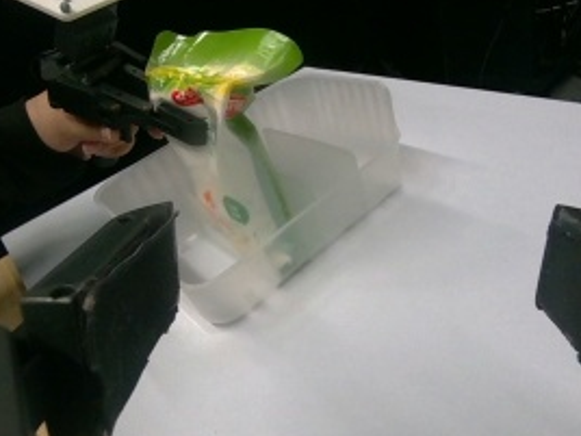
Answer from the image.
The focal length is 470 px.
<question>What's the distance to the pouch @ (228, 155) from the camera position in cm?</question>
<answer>33.0</answer>
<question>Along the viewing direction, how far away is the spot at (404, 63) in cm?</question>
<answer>178.8</answer>
